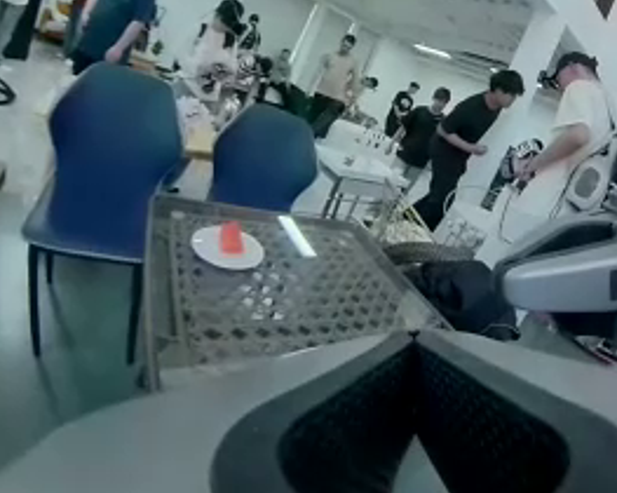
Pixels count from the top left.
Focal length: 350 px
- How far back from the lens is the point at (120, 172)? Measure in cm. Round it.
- Somewhere near 121 cm.
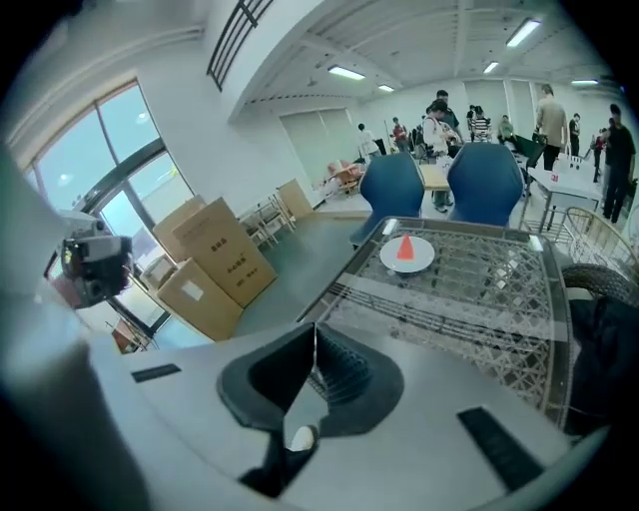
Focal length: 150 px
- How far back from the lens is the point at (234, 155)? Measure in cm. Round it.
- Somewhere near 252 cm.
